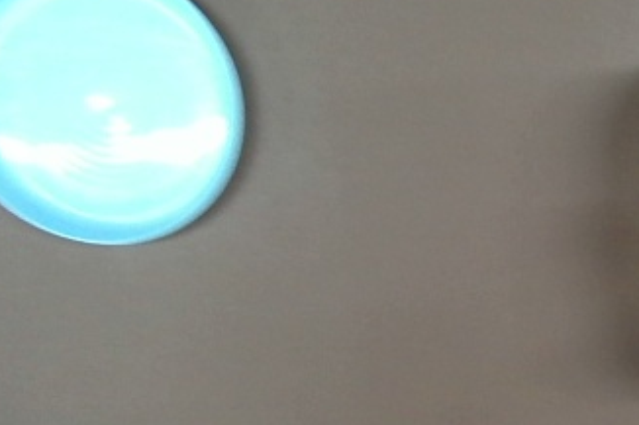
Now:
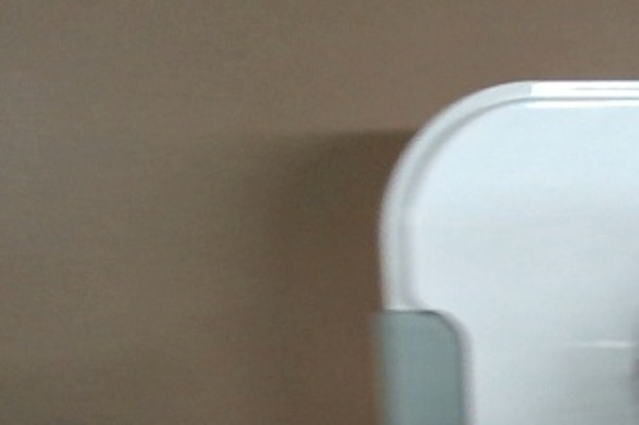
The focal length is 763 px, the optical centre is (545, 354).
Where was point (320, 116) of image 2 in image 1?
out of view
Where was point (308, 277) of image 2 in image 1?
[633, 176]
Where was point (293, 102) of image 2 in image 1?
[624, 45]
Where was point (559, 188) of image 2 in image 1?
out of view
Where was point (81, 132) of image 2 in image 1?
[484, 77]
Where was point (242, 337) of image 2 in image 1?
[587, 224]
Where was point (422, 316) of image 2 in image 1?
out of view
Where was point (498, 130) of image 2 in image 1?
out of view
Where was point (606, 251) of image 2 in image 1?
out of view
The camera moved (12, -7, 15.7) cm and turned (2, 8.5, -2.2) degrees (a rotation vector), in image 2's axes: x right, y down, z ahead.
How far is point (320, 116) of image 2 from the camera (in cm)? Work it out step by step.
In image 1: out of view, so can't triangulate
Estimated depth ≈ 41.5 cm
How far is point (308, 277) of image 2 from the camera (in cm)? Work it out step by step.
In image 1: (633, 176)
Lens distortion: small
Corrected for the turn = (633, 176) rotated by (-2, -8.5, 2.2) degrees = (525, 206)
Shift in x = 525 − 308 = 217 px
Pixels from centre = 525 − 545 = -20 px
Depth = (focal length × move right − pixels from centre × move ahead) ÷ shift = (763 × 12 − (-20) × 15.7) ÷ 217 = (9156 − (-314)) ÷ 217 = 9470 ÷ 217 = 43.6 cm
